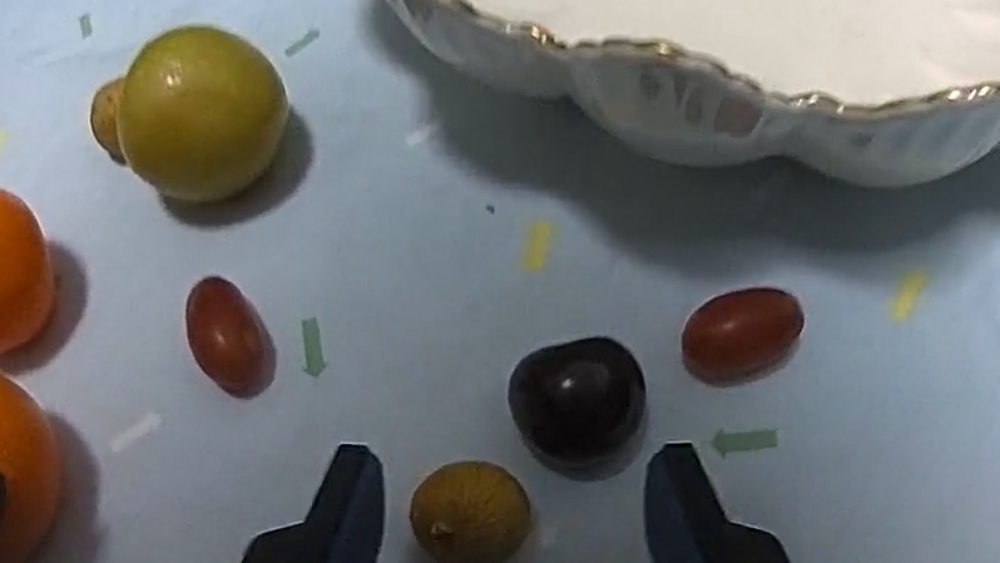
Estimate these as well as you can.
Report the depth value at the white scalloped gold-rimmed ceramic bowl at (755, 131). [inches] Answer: 5.8 inches.
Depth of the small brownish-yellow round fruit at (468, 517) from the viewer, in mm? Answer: 139 millimetres.
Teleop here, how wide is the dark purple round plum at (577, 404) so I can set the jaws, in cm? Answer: 2.7 centimetres.
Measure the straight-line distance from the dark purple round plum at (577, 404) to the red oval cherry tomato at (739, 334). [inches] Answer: 1.6 inches.
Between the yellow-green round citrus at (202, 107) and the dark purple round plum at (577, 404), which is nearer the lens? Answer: The dark purple round plum.
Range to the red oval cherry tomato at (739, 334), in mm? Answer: 164 millimetres.
